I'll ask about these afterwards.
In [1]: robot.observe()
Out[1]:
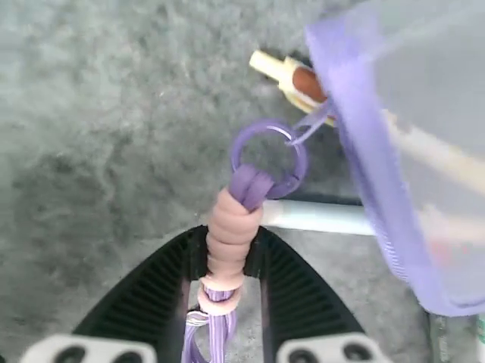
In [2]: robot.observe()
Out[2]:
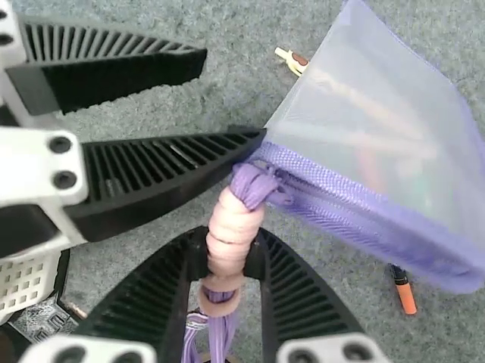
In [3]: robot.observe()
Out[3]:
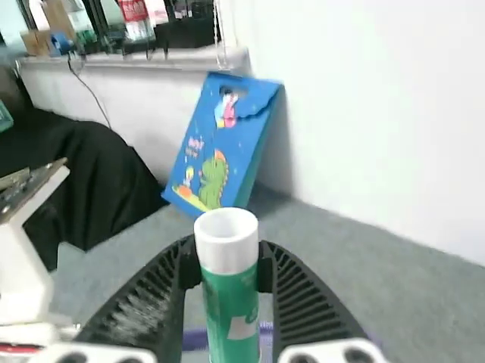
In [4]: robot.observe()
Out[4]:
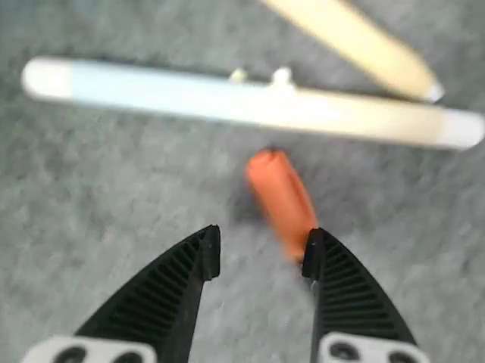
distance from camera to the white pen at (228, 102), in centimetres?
10.8cm
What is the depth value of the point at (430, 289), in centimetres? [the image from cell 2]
28.2cm
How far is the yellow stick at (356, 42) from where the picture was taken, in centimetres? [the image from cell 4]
10.7cm
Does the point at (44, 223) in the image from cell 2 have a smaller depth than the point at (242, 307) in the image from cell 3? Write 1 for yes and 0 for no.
1
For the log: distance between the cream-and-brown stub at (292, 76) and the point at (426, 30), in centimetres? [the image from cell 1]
4.7cm
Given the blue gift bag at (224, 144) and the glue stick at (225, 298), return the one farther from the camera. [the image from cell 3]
The blue gift bag
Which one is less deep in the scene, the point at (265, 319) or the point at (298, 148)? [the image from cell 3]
The point at (265, 319)
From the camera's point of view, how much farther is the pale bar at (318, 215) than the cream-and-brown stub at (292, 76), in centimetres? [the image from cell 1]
2.6cm
